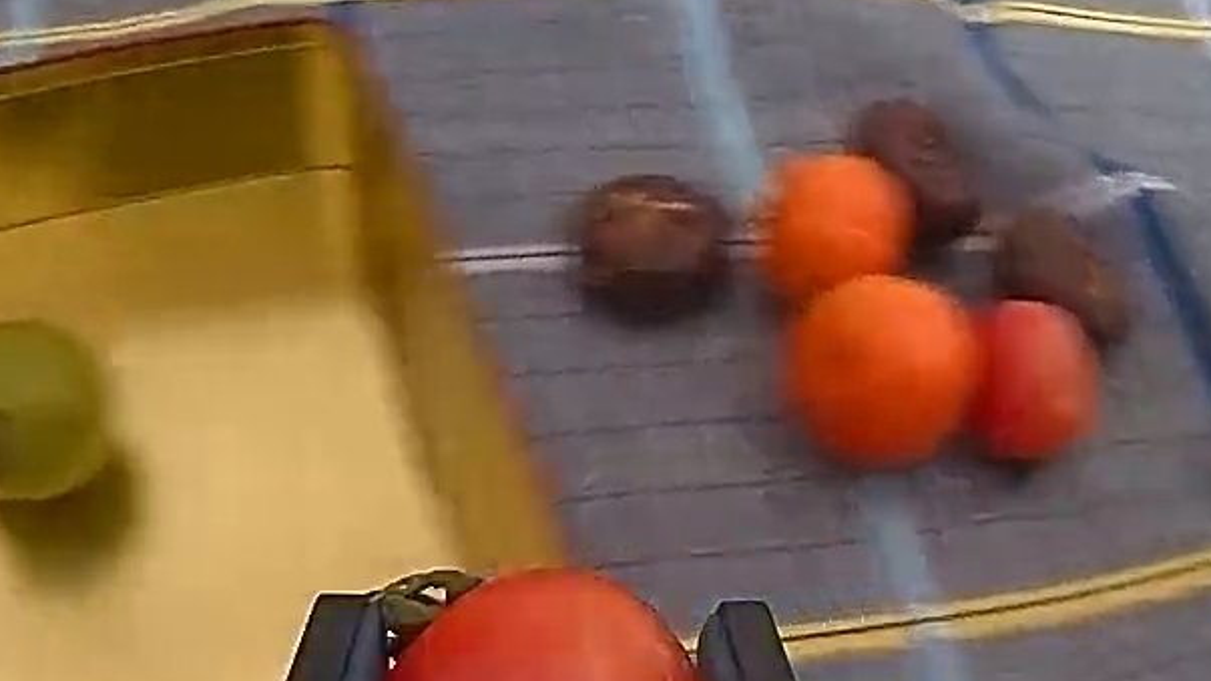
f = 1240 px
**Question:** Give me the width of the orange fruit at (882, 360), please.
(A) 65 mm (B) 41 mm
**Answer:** (B) 41 mm

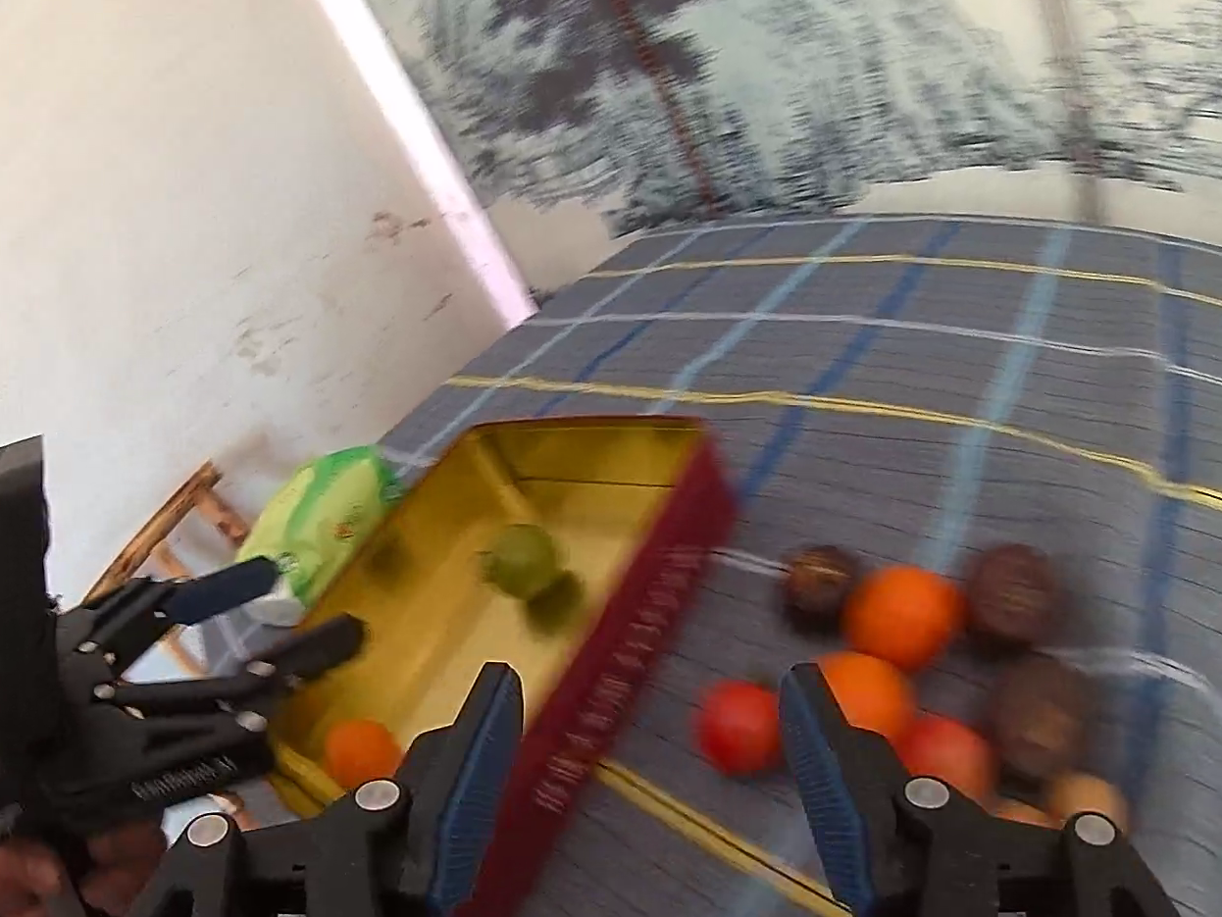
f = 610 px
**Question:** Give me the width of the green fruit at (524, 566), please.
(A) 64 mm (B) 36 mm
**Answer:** (B) 36 mm

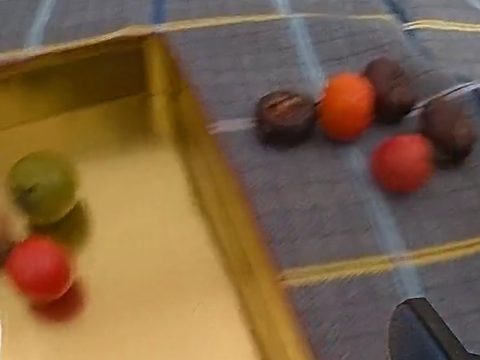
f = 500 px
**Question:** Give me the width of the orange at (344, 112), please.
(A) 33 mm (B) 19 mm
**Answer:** (A) 33 mm

